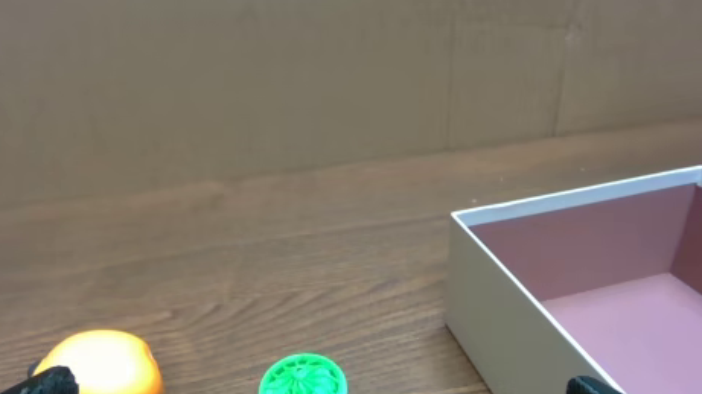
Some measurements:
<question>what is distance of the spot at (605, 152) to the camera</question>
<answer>Maybe 60.1 centimeters.</answer>
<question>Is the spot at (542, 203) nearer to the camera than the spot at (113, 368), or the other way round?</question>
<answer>Should be the spot at (113, 368).</answer>
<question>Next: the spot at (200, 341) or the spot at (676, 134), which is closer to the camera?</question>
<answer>Looks like the spot at (200, 341).</answer>
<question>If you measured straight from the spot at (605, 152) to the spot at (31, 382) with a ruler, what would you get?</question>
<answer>Just about 63.6 centimeters.</answer>
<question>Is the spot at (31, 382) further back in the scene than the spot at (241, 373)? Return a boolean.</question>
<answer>False</answer>
